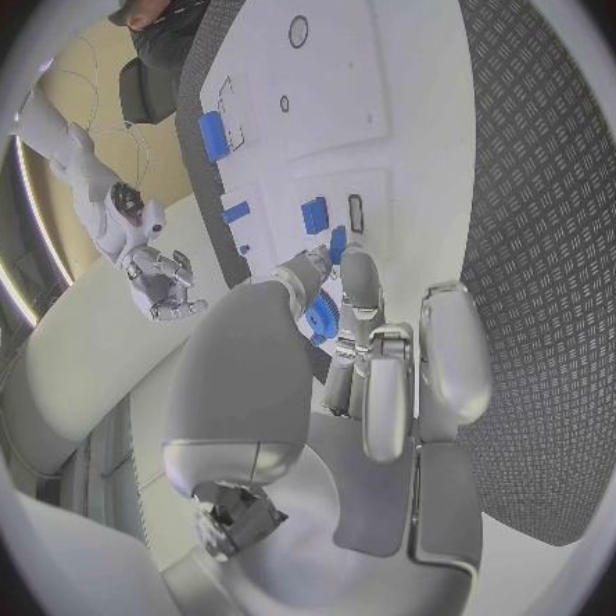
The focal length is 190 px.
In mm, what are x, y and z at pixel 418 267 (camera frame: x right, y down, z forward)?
(75, -23, 116)

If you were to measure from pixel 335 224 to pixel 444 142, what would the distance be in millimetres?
96

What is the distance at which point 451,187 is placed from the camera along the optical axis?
75 mm

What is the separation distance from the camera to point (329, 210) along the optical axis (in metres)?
0.15

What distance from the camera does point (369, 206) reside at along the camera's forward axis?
117 millimetres

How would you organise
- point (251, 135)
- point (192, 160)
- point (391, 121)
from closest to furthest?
point (391, 121), point (251, 135), point (192, 160)

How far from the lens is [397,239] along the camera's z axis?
118 millimetres

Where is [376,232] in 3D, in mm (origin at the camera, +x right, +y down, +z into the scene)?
(48, -42, 123)

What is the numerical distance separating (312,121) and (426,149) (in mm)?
82

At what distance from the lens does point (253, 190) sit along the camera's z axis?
0.22 metres

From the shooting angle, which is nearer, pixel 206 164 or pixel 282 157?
pixel 282 157

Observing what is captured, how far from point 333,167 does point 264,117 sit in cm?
9.5

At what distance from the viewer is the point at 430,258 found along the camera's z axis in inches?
4.15

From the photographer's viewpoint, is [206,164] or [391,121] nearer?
[391,121]

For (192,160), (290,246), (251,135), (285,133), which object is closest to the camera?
(285,133)

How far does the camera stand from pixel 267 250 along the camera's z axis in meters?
0.27

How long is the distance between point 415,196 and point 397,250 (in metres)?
0.04

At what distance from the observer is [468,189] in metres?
0.07

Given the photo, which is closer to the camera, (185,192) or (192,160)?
(192,160)

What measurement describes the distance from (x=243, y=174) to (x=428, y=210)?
23.8cm

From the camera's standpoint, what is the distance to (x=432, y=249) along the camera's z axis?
10.2cm

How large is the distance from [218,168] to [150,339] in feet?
4.80

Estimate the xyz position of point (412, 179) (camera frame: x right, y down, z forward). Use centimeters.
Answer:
(6.0, -6.0, 9.0)
